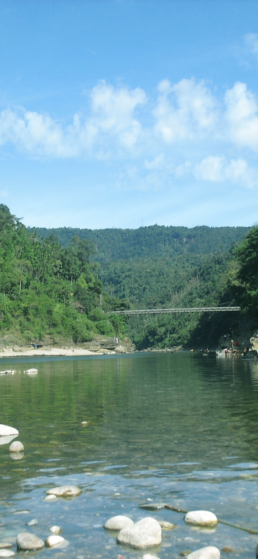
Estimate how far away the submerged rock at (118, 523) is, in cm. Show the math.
Edges: (104, 527), (129, 518)
Physical size ~ 26.4 cm
Apparent size = sqrt((129 - 104)**2 + (527 - 518)**2) = 27 px
Focal length ~ 490 px
Distance = focal length * physical size / apparent size = 490 * 26.4 / 27 = 479.1 cm
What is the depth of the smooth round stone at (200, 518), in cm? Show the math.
Edges: (184, 516), (217, 519)
Physical size ~ 32.4 cm
Apparent size = sqrt((217 - 184)**2 + (519 - 516)**2) = 33 px
Distance = focal length * physical size / apparent size = 490 * 32.4 / 33 = 481.1 cm
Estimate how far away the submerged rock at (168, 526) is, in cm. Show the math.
Edges: (158, 523), (176, 525)
Physical size ~ 16.8 cm
Apparent size = sqrt((176 - 158)**2 + (525 - 523)**2) = 18 px
Distance = focal length * physical size / apparent size = 490 * 16.8 / 18 = 457.3 cm
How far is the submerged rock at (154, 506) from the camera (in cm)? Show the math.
Edges: (139, 507), (165, 506)
Physical size ~ 28.4 cm
Apparent size = sqrt((165 - 139)**2 + (507 - 506)**2) = 26 px
Distance = focal length * physical size / apparent size = 490 * 28.4 / 26 = 535.2 cm
